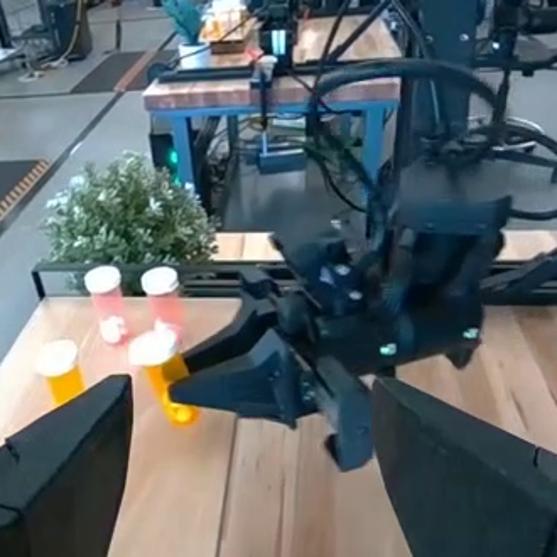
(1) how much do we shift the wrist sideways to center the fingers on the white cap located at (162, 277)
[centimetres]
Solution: left: 4.9 centimeters
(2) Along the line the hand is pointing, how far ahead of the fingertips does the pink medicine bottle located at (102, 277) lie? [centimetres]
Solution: 30.6 centimeters
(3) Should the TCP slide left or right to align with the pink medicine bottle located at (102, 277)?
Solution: left
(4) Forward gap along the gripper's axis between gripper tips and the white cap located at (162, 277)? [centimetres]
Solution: 29.9 centimeters
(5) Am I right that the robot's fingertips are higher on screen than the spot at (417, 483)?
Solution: yes
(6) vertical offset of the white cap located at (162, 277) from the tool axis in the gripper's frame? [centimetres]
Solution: down: 6.4 centimeters
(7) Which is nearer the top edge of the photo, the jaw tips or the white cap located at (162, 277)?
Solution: the white cap located at (162, 277)
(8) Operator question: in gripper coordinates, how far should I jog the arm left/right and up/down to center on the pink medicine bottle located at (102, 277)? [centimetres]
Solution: left: 9.6 centimeters and down: 6.6 centimeters
